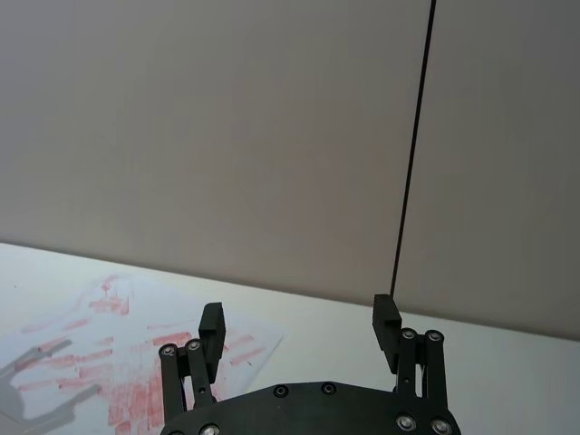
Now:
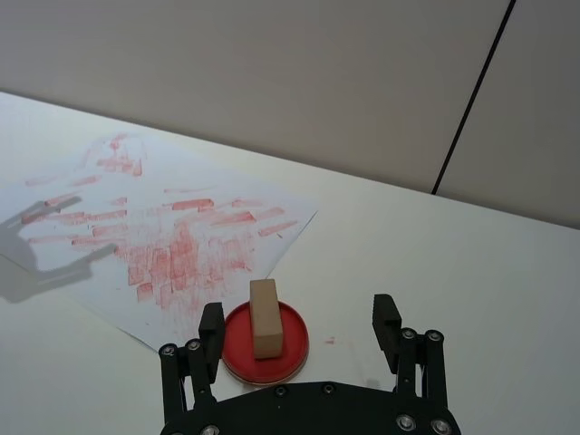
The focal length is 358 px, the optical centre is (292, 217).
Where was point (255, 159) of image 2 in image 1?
[229, 289]
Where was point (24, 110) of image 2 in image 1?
[28, 259]
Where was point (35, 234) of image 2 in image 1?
[26, 381]
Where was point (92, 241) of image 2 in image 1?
[78, 383]
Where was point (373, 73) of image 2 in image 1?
[320, 215]
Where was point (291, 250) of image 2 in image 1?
[259, 376]
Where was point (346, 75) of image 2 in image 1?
[299, 217]
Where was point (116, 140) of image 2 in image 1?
[107, 282]
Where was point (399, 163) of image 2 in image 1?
[354, 284]
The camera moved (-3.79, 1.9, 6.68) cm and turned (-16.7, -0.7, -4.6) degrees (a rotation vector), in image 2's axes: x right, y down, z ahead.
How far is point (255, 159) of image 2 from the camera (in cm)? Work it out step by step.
In image 1: (229, 289)
Lens distortion: small
With the camera's turn undone = (229, 289) rotated by (16.7, 0.7, 4.6) degrees = (233, 179)
Disparity in x = 233 - 255 = -22 px
Pixels from centre = 233 - 292 = -59 px
Depth = (focal length · move right - pixels from centre · move ahead) / disparity = (358 · (-3.79) - (-59) · 6.68) / (-22) = (-1356.82 - (-394.12)) / (-22) = -962.7 / (-22) = 43.8 cm
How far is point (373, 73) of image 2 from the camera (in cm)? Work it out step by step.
In image 1: (320, 215)
Lens distortion: small
With the camera's turn undone = (320, 215) rotated by (16.7, 0.7, 4.6) degrees = (330, 110)
Disparity in x = 330 - 373 = -43 px
Pixels from centre = 330 - 292 = 38 px
Depth = (focal length · move right - pixels from centre · move ahead) / disparity = (358 · (-3.79) - 38 · 6.68) / (-43) = (-1356.82 - 253.84) / (-43) = -1610.66 / (-43) = 37.5 cm
